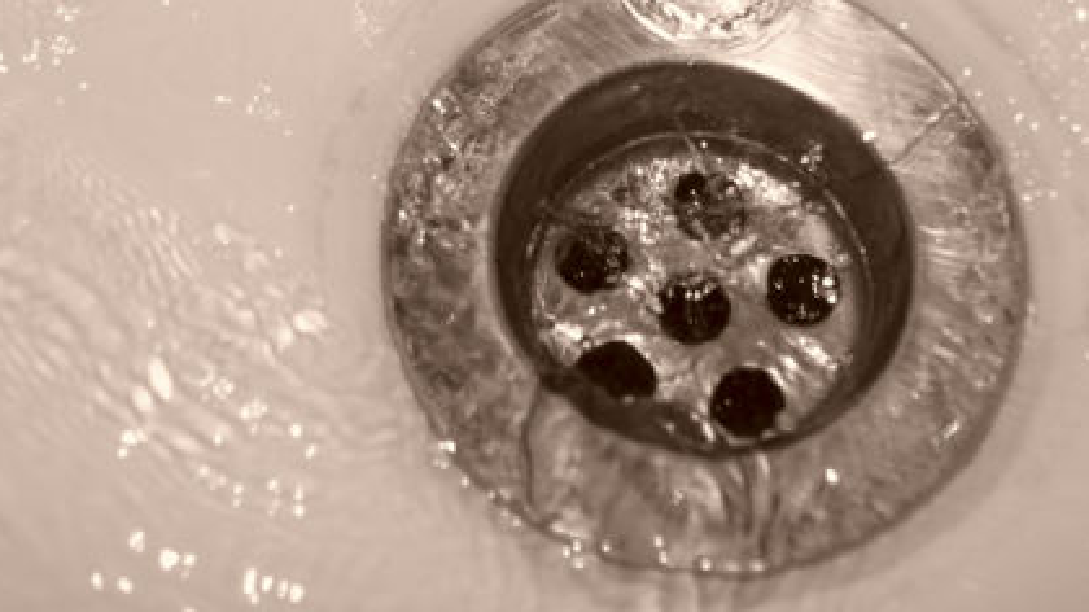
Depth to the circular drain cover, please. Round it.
approximately 0.27 m
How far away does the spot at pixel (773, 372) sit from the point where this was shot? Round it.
approximately 0.27 m
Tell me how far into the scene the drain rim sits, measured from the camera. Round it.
approximately 0.25 m
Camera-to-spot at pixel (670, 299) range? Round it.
approximately 0.27 m
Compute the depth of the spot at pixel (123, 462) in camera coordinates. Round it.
approximately 0.25 m
